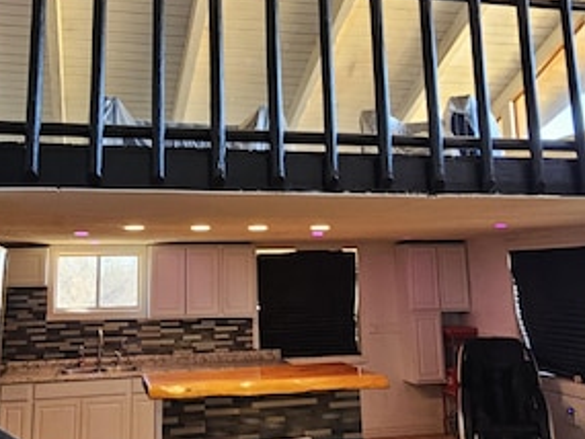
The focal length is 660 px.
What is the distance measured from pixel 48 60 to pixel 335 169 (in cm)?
403

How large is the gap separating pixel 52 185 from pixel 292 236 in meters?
3.64

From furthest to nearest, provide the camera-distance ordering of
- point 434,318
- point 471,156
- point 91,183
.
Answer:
point 434,318 > point 471,156 > point 91,183

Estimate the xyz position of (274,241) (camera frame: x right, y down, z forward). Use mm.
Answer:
(-201, 186, 6562)

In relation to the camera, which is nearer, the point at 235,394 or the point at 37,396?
the point at 235,394

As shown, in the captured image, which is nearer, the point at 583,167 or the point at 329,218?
the point at 583,167

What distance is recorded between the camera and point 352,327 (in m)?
6.94

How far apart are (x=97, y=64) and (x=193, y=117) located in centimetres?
448

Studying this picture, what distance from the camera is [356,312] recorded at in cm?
692

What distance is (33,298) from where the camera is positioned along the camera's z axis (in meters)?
6.19

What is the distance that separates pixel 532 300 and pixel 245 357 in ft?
8.83

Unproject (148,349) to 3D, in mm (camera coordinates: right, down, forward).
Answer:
(-1396, 1219, 6406)

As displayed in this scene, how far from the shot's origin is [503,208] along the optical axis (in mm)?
3706

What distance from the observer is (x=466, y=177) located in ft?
10.1

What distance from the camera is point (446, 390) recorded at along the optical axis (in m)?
6.90

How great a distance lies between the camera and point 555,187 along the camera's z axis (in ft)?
10.6

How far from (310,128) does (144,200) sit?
4298 millimetres

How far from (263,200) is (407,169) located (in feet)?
2.19

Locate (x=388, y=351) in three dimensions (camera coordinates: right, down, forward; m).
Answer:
(0.95, 1.30, 7.00)

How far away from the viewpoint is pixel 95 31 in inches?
96.2

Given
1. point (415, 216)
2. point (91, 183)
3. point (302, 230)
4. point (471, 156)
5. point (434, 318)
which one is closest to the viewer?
point (91, 183)

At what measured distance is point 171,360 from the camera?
20.9 ft

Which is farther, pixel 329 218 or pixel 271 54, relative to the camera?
pixel 329 218
